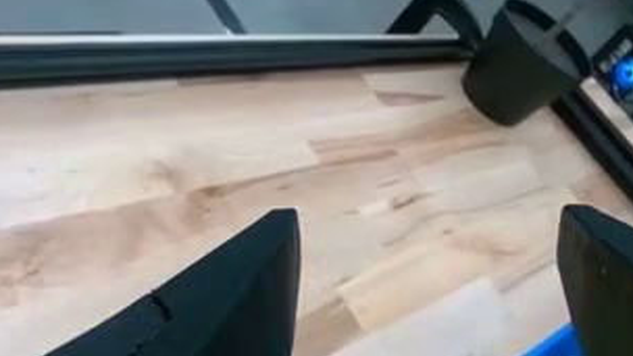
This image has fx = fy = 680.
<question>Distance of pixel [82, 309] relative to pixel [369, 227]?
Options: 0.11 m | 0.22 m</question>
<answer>0.22 m</answer>
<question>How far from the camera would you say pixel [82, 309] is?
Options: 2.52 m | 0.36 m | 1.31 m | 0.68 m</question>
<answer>0.36 m</answer>
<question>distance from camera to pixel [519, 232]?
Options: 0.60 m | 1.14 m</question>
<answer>0.60 m</answer>
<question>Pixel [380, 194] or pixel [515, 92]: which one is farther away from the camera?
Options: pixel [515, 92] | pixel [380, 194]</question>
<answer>pixel [515, 92]</answer>
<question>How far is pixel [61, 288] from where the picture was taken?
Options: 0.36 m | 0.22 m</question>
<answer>0.36 m</answer>
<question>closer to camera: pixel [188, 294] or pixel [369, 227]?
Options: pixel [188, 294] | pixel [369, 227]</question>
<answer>pixel [188, 294]</answer>
